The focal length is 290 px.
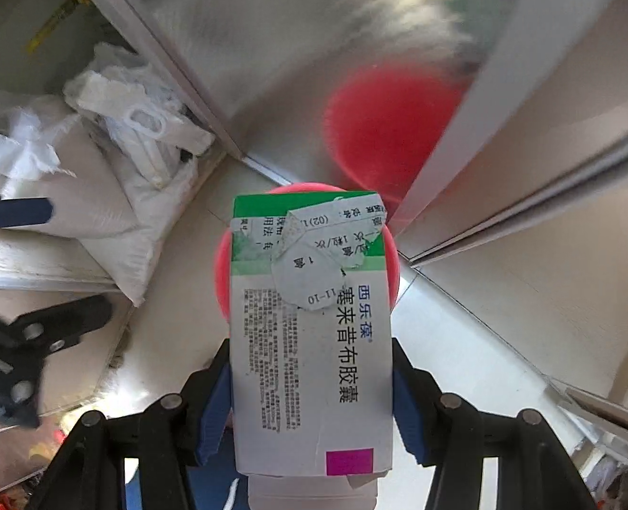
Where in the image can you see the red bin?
[222, 265]

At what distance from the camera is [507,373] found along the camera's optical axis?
48.3cm

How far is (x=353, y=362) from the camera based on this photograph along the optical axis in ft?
0.299

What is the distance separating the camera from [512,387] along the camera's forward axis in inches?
18.84

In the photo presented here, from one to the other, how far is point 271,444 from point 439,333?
0.505 metres

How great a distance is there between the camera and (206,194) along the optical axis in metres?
0.537

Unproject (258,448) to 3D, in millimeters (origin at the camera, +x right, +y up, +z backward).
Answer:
(-19, -67, -83)

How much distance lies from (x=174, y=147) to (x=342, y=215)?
39.7 centimetres

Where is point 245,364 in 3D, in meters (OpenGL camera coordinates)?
(-0.023, -0.037, -0.092)

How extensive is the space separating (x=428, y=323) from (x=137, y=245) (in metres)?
0.559

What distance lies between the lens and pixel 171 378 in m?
0.558

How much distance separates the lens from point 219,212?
21.51 inches

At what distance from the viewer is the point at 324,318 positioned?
0.095m

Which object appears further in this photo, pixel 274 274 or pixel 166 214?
pixel 166 214

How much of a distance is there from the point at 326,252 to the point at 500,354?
0.583 metres

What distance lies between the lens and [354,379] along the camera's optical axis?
0.090m

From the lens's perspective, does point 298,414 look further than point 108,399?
No

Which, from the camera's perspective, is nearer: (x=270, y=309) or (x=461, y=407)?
(x=461, y=407)
